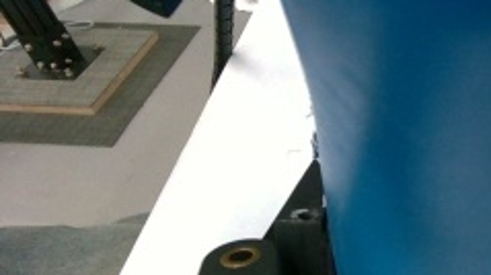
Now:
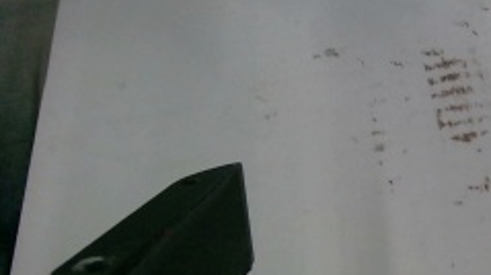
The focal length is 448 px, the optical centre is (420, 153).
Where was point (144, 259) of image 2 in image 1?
on the gripper
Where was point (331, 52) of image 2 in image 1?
out of view
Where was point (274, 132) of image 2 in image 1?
out of view
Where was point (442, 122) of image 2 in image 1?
out of view
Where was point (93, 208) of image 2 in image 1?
out of view
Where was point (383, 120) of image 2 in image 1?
out of view
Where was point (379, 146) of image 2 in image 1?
out of view
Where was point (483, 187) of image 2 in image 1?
out of view
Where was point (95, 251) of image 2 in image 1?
on the gripper
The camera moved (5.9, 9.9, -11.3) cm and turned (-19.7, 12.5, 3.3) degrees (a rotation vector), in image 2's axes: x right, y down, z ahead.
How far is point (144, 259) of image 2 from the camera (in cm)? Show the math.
Match in image 1: it moves with the camera, so can't triangulate
Estimated depth ≈ 6.1 cm
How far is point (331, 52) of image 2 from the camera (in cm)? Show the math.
Match in image 1: out of view, so can't triangulate
Estimated depth ≈ 29.3 cm
